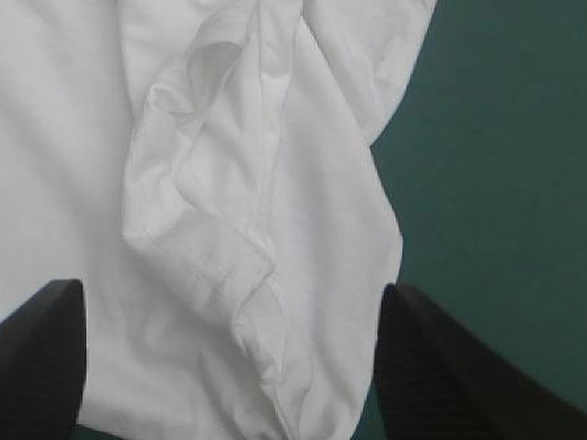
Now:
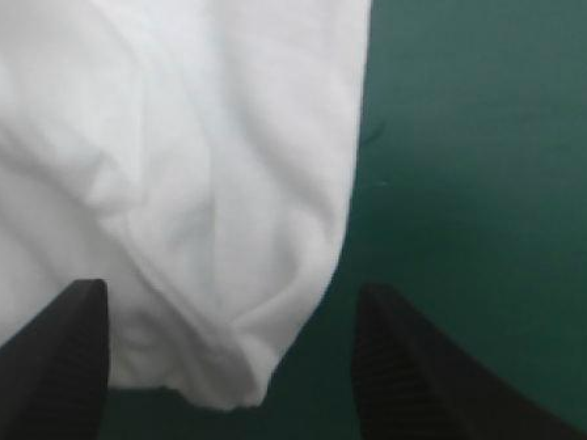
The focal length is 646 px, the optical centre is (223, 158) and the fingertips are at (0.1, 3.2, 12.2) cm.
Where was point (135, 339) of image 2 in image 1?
out of view
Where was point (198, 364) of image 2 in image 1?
out of view
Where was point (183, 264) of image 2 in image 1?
[293, 414]
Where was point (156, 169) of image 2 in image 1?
[289, 369]
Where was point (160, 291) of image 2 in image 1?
[282, 424]
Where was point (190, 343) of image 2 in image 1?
out of view
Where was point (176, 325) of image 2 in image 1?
out of view
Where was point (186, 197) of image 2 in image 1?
[299, 384]
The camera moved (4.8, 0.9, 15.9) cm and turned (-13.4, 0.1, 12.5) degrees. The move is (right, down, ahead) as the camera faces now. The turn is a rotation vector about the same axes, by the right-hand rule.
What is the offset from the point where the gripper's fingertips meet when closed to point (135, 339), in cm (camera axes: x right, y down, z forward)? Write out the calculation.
Same point in image 1: out of view, so can't triangulate
Estimated depth ≈ 14.1 cm
Right of the camera = (x - centre x) * depth / focal length = (135 - 223) * 14.1 / 646 = -1.9 cm
Down from the camera = (y - centre y) * depth / focal length = (339 - 158) * 14.1 / 646 = 4.0 cm
From the fingertips = (right, down, depth) - fingertips = (-1.9, 4.0, 14.1) - (0.1, 3.2, 12.2) = (-2.0, 0.8, 1.9) cm
Between the fingers? maybe
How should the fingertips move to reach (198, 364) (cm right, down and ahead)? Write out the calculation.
Same point in image 1: out of view, so can't triangulate
Estimated depth ≈ 14.1 cm
Right of the camera = (x - centre x) * depth / focal length = (198 - 223) * 14.1 / 646 = -0.5 cm
Down from the camera = (y - centre y) * depth / focal length = (364 - 158) * 14.1 / 646 = 4.5 cm
From the fingertips = (right, down, depth) - fingertips = (-0.5, 4.5, 14.1) - (0.1, 3.2, 12.2) = (-0.6, 1.3, 1.9) cm
Between the fingers? no
